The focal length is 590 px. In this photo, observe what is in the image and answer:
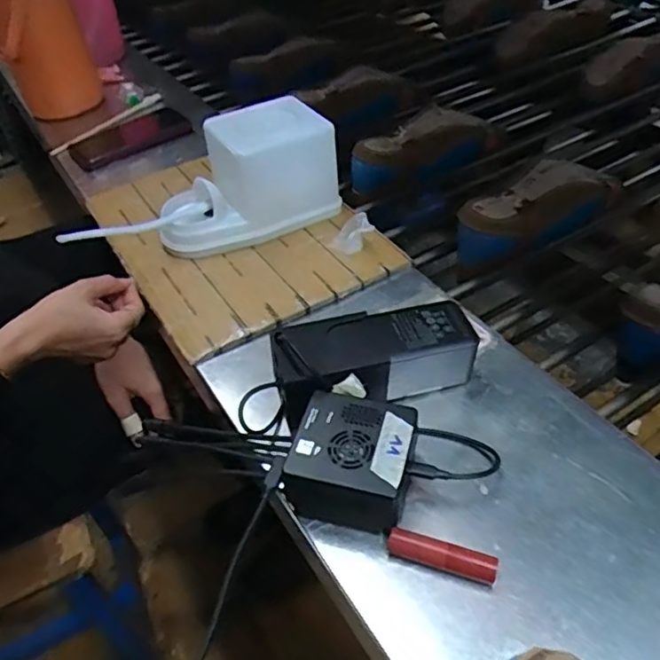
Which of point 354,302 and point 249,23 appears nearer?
point 354,302

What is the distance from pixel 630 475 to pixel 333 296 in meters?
0.29

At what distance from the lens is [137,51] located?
1.18 metres

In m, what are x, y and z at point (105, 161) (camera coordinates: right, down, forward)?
(-0.303, -0.228, 0.796)

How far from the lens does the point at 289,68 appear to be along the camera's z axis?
1.08 m

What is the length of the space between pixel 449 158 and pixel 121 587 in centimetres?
94.6

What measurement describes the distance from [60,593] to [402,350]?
107.2cm

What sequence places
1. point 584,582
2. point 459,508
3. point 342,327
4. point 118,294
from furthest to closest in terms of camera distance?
point 118,294
point 342,327
point 459,508
point 584,582

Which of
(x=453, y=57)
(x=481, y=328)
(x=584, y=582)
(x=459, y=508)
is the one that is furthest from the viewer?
(x=453, y=57)

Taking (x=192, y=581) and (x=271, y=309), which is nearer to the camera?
(x=271, y=309)

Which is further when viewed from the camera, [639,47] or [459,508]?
[639,47]

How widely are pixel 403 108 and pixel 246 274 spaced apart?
1.672 ft

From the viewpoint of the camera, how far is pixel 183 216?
60.5cm

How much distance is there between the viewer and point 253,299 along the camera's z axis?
21.99 inches

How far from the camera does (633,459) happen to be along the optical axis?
0.42m

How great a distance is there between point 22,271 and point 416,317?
47.9cm

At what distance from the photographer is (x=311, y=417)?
1.328ft

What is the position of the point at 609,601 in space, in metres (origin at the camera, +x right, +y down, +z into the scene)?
(0.168, 0.162, 0.354)

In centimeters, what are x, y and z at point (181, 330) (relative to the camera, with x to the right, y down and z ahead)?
(-13.6, 0.0, 53.8)

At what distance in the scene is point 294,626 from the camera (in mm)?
1151

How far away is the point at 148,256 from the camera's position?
623mm

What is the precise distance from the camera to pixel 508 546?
381mm

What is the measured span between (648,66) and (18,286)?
981 millimetres
